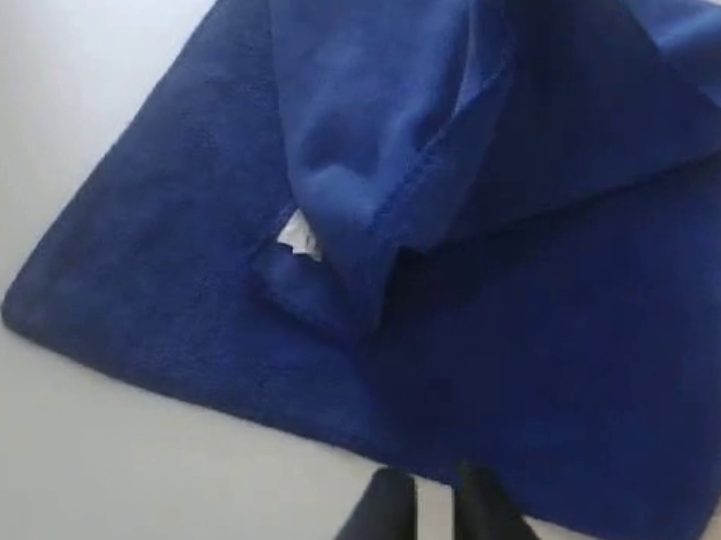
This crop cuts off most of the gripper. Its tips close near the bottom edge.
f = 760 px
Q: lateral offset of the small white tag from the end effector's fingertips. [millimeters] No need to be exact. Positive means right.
-55
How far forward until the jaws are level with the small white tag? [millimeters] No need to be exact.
213
